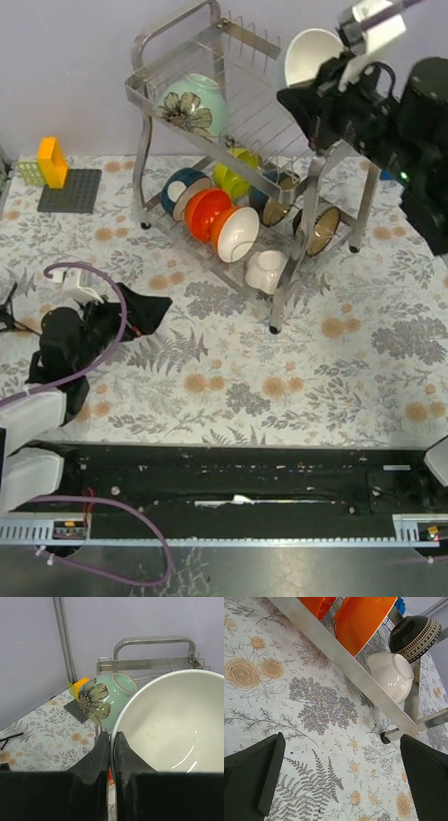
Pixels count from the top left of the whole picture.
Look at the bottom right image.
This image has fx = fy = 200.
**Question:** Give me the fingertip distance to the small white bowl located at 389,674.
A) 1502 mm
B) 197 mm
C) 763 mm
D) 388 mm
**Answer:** B)

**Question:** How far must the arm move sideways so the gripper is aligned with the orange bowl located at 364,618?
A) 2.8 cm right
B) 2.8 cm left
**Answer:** A)

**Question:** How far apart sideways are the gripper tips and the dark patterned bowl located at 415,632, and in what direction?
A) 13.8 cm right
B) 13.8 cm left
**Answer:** A)

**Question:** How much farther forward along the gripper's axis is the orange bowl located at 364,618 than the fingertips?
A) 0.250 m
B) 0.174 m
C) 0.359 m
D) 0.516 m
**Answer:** B)

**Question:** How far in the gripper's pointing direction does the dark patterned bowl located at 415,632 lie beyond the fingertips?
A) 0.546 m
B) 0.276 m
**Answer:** B)

